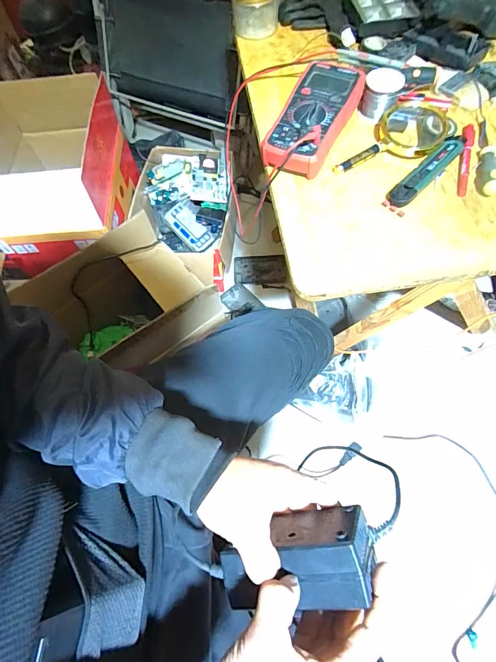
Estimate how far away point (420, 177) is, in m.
0.483
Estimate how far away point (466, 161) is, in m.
0.496
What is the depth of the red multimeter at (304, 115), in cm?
51.1
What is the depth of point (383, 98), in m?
0.512
